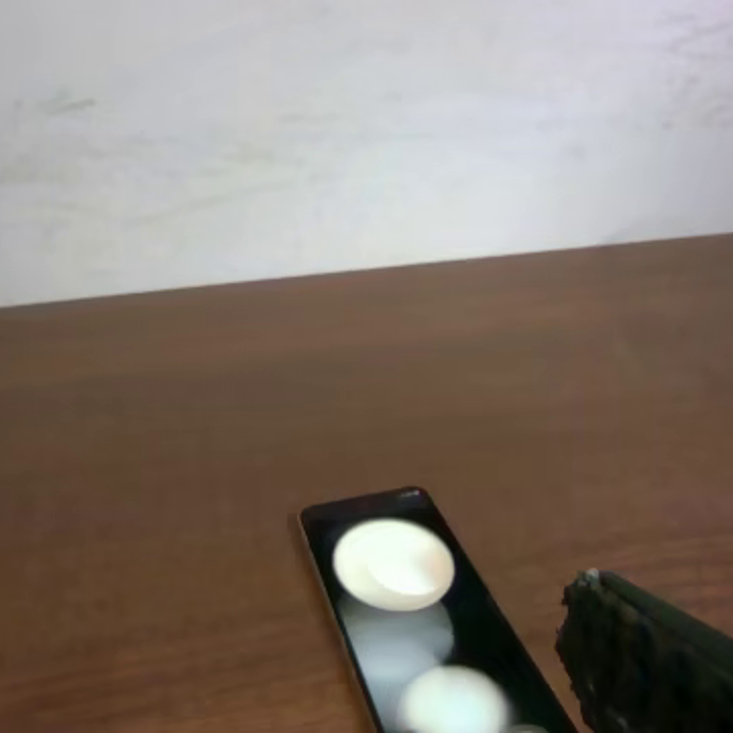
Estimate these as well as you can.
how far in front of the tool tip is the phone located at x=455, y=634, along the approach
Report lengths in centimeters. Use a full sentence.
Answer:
Only counting the approach direction, the phone located at x=455, y=634 is forward of the fingertip plane by 12.9 centimeters.
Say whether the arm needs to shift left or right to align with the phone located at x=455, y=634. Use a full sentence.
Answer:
The lateral correction needed for the phone located at x=455, y=634 is to the right.
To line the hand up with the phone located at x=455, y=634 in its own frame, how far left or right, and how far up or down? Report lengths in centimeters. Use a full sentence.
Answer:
Aligning the claw with the phone located at x=455, y=634 in the gripper's own frame takes 7.7 centimeters to the right and 15.0 centimeters down.
